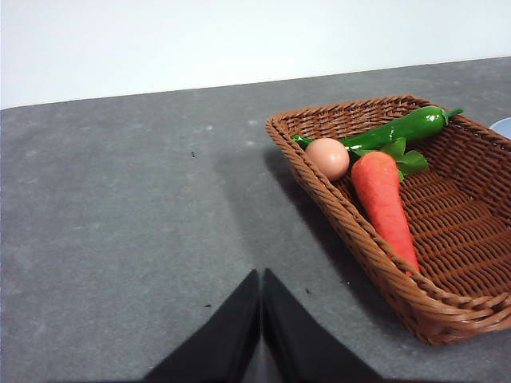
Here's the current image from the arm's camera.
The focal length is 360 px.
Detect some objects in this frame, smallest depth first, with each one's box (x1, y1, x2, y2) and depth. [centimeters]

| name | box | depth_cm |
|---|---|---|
| red carrot | [351, 151, 418, 271] | 31.1 |
| brown wicker basket | [266, 95, 511, 344] | 32.7 |
| brown egg | [305, 138, 350, 181] | 35.2 |
| green chili pepper | [291, 105, 463, 151] | 37.3 |

